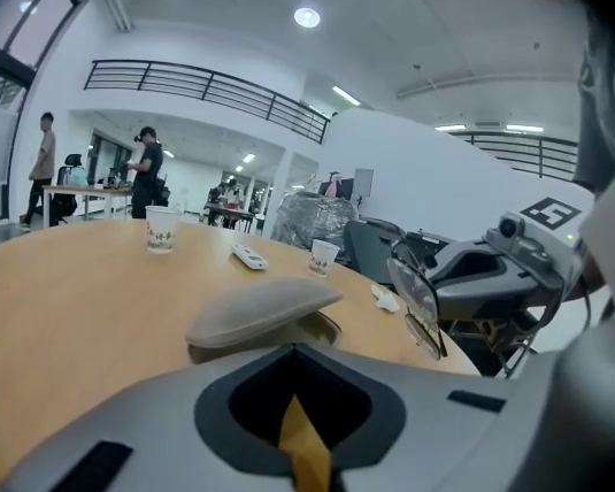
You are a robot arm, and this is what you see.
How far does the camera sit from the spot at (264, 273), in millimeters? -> 364 millimeters
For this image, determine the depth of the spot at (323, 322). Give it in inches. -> 9.1 inches
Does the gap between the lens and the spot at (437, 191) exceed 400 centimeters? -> No
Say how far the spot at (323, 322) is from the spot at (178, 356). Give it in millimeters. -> 180 millimeters
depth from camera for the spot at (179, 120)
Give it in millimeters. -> 2539 millimeters
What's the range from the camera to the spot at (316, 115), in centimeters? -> 365.1 centimeters
